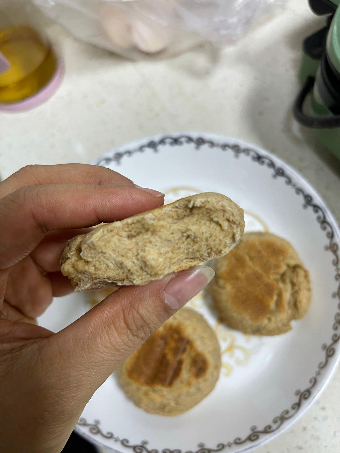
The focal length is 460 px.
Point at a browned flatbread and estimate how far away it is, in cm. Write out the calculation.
Location: (154, 242)
Edges: (62, 271), (243, 215)
Span in the image = sqrt((243 - 62)^2 + (271 - 215)^2) = 189 px
Physical span ≈ 7.3 cm
Distance = focal length * physical span / span in the image = 460 * 7.3 / 189 = 17.8 cm
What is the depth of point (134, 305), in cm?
19.2
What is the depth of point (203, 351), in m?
0.263
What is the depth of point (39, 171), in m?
0.241
